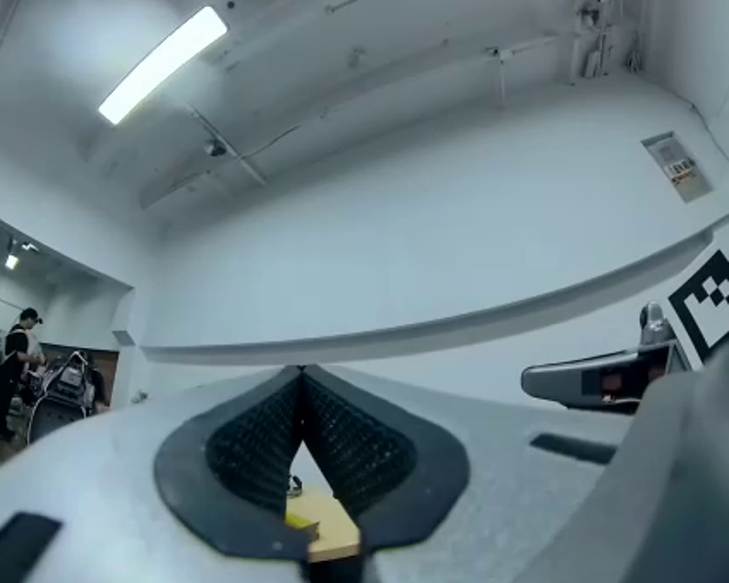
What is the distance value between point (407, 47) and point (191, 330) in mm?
3107

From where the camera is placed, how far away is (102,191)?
1.833 meters

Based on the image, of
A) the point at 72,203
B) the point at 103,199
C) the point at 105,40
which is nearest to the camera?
the point at 105,40

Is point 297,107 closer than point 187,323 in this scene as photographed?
Yes

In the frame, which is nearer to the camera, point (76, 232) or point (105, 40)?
point (105, 40)

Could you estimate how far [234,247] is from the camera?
2.203 metres

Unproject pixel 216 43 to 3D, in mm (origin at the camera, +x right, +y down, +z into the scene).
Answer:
(-956, -1750, 1105)

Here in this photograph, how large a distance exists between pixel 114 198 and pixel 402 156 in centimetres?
324.2

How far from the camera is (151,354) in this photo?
2267 mm

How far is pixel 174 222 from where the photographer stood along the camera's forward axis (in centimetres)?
270.6

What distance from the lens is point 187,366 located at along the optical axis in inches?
83.05

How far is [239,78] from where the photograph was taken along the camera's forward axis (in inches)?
59.02

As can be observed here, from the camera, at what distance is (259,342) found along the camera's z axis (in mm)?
1811

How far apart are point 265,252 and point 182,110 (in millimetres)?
1568

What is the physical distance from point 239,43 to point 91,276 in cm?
496.1

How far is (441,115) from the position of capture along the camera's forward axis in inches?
77.67

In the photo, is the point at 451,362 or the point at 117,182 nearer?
the point at 451,362

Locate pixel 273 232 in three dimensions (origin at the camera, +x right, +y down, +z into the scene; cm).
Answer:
(-78.0, -50.6, 210.9)

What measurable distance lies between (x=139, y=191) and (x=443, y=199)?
3478mm

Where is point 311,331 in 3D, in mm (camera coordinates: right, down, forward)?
(-345, 276, 1727)

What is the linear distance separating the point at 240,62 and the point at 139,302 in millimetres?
2747

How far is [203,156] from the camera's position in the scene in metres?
2.071

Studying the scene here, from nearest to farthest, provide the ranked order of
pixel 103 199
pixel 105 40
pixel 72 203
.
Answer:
1. pixel 105 40
2. pixel 72 203
3. pixel 103 199
